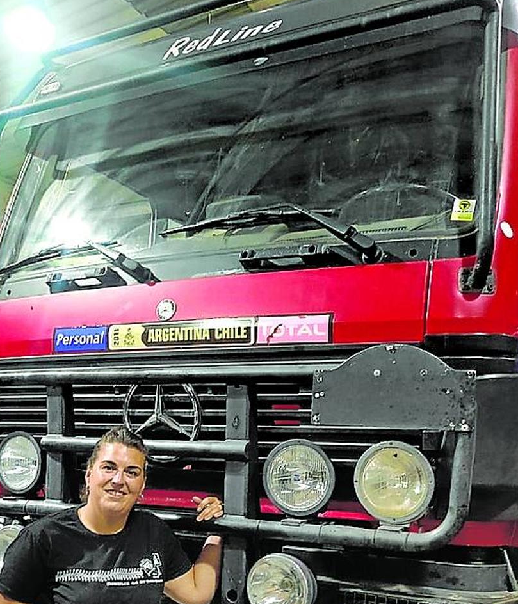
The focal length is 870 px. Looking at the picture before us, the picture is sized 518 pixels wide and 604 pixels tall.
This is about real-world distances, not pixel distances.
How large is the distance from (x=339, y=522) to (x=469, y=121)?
1.33 metres

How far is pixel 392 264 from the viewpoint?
8.53 ft

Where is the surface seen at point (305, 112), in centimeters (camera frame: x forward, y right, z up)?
(316, 16, 67)

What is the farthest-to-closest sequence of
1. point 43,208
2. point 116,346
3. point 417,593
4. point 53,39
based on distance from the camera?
point 53,39
point 43,208
point 116,346
point 417,593

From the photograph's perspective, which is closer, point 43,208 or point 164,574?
point 164,574

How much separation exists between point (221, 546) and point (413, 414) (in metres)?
0.72

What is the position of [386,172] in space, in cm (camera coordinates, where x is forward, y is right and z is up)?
(295, 42, 43)

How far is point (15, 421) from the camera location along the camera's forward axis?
3.13m

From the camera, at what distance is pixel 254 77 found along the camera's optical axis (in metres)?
3.22

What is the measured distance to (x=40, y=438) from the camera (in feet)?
9.87

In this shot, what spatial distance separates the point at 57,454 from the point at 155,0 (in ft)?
14.4

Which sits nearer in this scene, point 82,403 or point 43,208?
point 82,403

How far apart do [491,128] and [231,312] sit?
94cm

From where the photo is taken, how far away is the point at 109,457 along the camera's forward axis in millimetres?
2358

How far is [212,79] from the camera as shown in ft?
10.7

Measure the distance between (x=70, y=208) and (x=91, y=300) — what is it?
578 mm

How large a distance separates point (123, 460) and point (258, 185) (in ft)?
4.05

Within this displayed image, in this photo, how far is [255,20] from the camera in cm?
330

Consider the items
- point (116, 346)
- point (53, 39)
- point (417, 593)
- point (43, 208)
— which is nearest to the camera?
point (417, 593)

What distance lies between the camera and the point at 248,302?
2.75 m

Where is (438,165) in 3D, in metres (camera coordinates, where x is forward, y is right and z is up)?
(2.86, 0.57, 0.44)

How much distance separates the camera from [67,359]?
3056 millimetres

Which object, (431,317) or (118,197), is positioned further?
(118,197)
